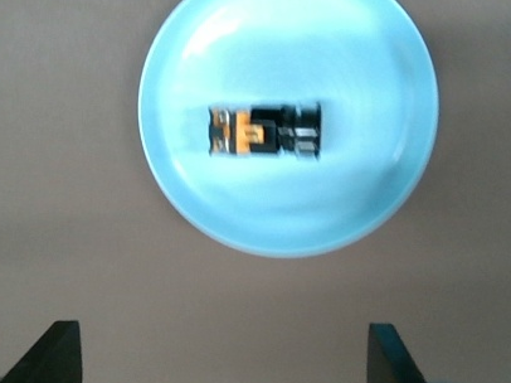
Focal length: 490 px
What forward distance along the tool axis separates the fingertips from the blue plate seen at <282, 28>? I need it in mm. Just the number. 151
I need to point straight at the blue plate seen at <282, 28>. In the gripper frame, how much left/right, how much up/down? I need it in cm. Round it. 3 to the right; 13 up
